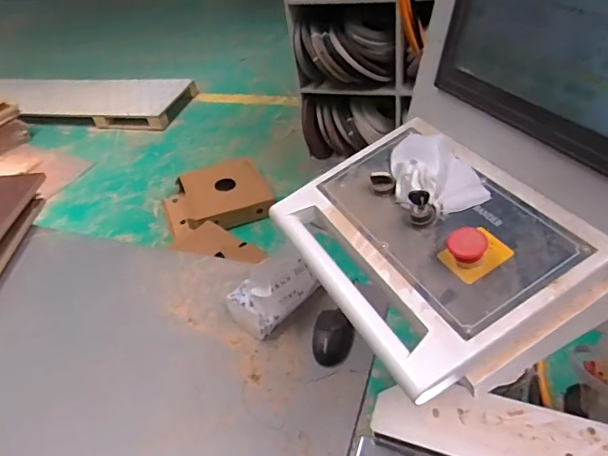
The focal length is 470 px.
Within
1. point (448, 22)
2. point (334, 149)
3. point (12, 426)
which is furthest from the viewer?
point (334, 149)

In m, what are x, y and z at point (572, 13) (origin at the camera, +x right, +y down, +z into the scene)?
(0.251, -0.202, 0.453)

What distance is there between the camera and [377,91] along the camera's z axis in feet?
7.048

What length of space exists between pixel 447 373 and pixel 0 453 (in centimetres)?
76.7

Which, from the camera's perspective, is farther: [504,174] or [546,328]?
[504,174]

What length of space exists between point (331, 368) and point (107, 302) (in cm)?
49.6

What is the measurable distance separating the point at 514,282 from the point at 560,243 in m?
0.062

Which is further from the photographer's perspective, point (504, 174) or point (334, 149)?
point (334, 149)

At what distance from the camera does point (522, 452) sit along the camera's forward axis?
2.118 feet

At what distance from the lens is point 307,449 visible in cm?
71.8

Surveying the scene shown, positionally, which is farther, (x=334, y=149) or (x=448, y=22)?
(x=334, y=149)

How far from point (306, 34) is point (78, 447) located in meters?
1.908

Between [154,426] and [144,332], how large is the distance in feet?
0.623

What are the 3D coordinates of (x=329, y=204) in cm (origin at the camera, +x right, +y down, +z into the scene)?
(3.2, -3.1, 61.2)

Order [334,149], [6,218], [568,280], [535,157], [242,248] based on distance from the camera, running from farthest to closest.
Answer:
[334,149]
[242,248]
[6,218]
[535,157]
[568,280]

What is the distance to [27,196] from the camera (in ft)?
3.879

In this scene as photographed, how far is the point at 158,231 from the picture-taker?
2.414 m

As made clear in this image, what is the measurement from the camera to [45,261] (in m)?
1.067

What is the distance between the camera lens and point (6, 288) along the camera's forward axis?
1.015m

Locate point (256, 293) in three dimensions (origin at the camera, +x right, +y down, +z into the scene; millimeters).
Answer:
(-86, 117, 848)

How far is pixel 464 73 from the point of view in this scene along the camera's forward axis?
22.90 inches

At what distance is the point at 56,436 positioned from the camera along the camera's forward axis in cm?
79.0

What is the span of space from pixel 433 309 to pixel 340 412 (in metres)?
0.349
